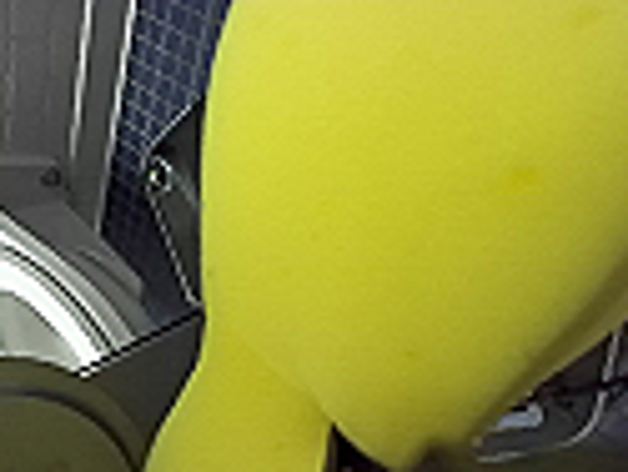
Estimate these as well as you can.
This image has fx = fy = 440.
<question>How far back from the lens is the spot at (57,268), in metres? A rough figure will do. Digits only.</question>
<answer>0.71</answer>
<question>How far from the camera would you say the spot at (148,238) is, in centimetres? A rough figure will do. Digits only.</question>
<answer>119</answer>
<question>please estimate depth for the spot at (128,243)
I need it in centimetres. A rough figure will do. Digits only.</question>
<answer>123</answer>
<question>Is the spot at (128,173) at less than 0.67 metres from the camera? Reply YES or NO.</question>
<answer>NO</answer>
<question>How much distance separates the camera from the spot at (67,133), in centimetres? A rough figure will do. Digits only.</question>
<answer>102</answer>
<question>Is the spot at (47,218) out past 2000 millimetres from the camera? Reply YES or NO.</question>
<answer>NO</answer>
